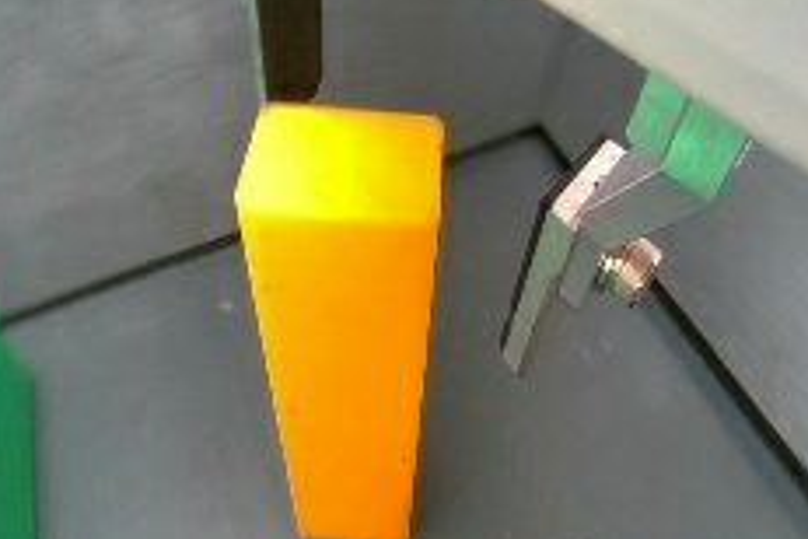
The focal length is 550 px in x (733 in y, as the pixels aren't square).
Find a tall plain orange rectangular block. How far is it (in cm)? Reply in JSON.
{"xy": [337, 211], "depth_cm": 13.0}
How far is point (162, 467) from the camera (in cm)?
26.4
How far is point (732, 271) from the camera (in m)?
0.271
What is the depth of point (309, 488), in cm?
21.4
